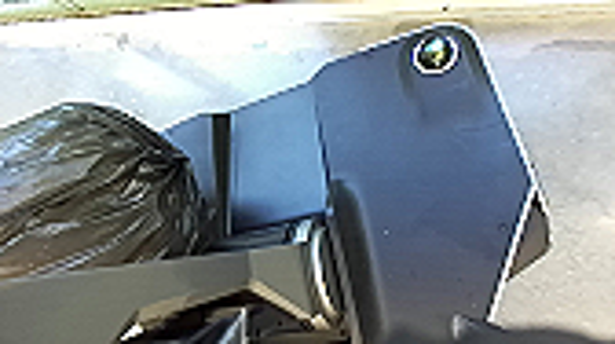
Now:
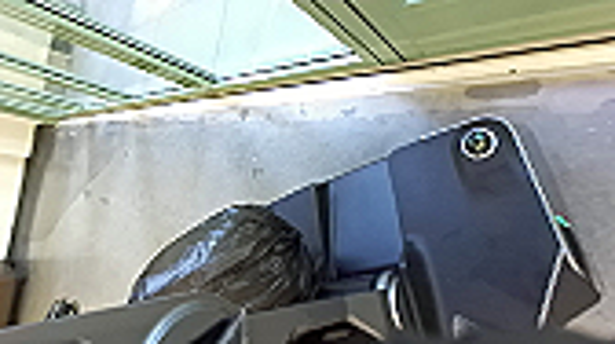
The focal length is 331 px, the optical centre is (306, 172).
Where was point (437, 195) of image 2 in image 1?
[377, 122]
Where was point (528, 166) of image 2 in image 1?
[496, 85]
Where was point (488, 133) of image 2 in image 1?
[449, 40]
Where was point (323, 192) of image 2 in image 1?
[223, 124]
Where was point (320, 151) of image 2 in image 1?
[221, 92]
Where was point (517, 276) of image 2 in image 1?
[477, 221]
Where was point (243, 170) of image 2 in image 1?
hidden
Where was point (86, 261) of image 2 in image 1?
out of view
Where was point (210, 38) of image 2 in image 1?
out of view
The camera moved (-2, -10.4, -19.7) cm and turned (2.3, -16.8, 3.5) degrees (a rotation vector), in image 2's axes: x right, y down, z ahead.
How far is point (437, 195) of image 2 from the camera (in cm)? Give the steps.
Match in image 1: (377, 122)
Lens distortion: small
Corrected for the turn = (377, 122) rotated by (-2.3, 16.8, -3.5) degrees = (485, 123)
Parallax in y = 123 - 195 = -72 px
Pixels from centre = 123 - 172 = -49 px
Depth = (focal length * move down - pixels from centre * move ahead) / parallax = (331 * (-10.4) - (-49) * (-19.7)) / (-72) = (-3442.4 - 965.3) / (-72) = -4407.7 / (-72) = 61.2 cm
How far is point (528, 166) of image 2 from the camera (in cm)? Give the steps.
Match in image 1: (496, 85)
Lens distortion: small
Corrected for the turn = (496, 85) rotated by (-2.3, 16.8, -3.5) degrees = (645, 61)
Parallax in x = 645 - 528 = 117 px
Pixels from centre = 645 - 306 = 339 px
Depth = (focal length * move right - pixels from centre * move ahead) / parallax = (331 * (-2) - 339 * (-19.7)) / 117 = (-662 - (-6678.3)) / 117 = 6016.3 / 117 = 51.4 cm
